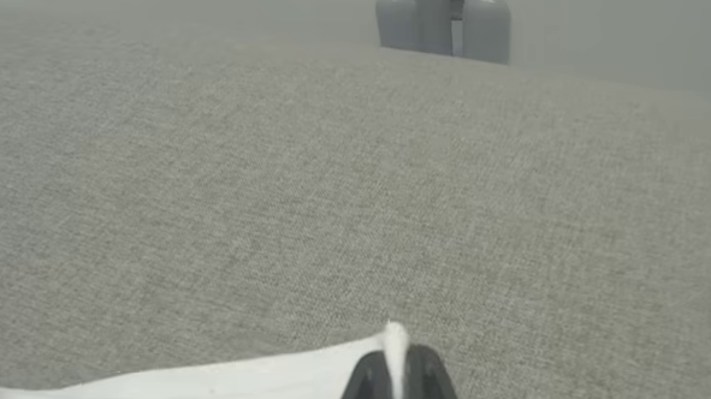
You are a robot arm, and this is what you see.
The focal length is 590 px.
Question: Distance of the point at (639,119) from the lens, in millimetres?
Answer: 199 mm.

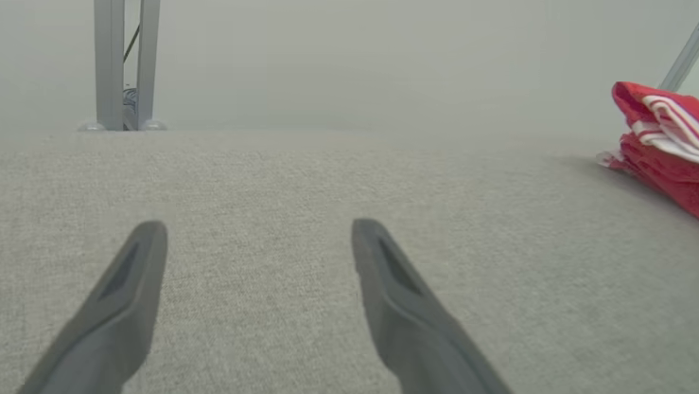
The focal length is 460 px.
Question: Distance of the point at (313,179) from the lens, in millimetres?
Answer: 277 mm.

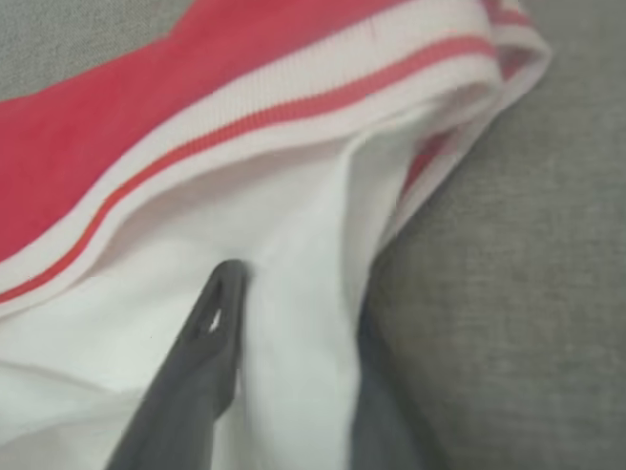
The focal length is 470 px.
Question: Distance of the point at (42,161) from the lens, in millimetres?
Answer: 135 mm.

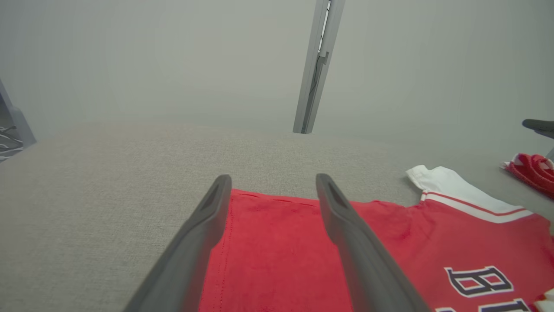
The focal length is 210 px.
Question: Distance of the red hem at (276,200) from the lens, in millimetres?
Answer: 238 mm.

